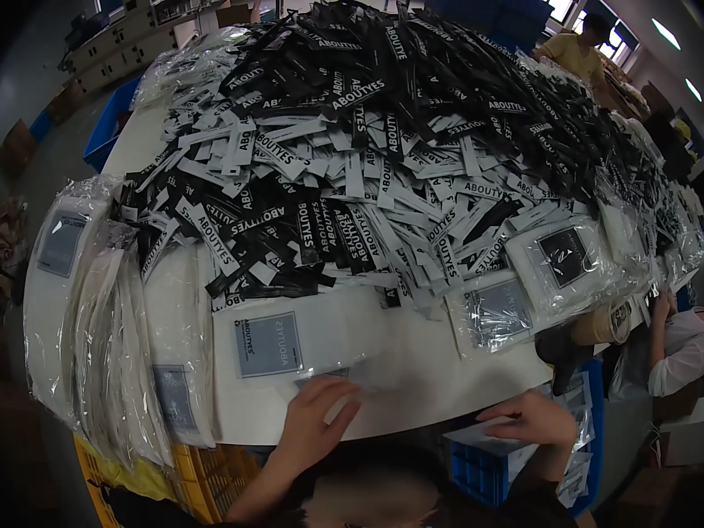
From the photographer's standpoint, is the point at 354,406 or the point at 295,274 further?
the point at 295,274

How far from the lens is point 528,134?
0.334m

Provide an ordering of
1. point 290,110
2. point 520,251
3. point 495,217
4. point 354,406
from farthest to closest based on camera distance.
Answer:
point 495,217 > point 520,251 > point 290,110 > point 354,406

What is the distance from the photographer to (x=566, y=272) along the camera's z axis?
0.315m

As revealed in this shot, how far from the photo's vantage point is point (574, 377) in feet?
1.693

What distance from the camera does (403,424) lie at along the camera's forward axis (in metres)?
0.352

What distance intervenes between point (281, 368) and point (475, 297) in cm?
30.7

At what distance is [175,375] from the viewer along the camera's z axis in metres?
0.300

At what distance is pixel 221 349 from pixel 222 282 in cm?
10.2

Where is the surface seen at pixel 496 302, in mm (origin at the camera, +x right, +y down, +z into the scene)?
(222, 60, 372)

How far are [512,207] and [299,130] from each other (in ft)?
1.137

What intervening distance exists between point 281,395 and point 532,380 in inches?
19.95

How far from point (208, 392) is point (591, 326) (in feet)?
2.223

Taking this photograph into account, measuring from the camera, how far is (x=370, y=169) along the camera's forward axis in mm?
395

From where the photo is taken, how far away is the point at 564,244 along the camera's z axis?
0.332 metres

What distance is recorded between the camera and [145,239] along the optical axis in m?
0.380

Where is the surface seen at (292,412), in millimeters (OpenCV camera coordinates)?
(-69, 167, 267)

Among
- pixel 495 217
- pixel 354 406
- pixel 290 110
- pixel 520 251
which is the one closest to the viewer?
pixel 354 406

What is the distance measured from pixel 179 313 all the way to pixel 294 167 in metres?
0.256

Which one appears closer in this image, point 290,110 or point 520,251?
point 290,110

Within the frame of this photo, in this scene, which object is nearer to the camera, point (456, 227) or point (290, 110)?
point (290, 110)

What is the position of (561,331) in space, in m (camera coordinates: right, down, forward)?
(0.388, 0.127, 0.380)

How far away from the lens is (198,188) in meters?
0.370
